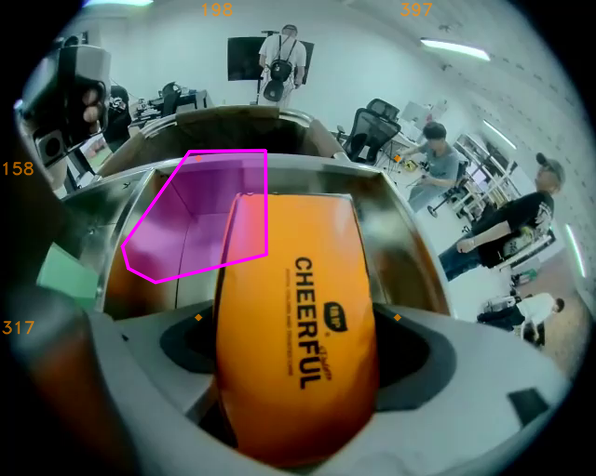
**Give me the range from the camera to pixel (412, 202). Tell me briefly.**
Looks like 62.2 inches.

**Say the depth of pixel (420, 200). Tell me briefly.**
Somewhere near 58.4 inches.

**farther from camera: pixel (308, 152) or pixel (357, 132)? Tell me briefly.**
The farther one is pixel (357, 132).

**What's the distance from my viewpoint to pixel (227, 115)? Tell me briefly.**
It's roughly 10.3 inches from the lens.

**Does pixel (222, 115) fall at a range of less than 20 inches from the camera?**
yes

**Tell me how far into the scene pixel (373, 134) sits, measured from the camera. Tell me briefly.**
Pixel (373, 134) sits about 46.3 inches away.

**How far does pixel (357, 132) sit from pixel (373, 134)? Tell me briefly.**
It's about 7.0 inches.

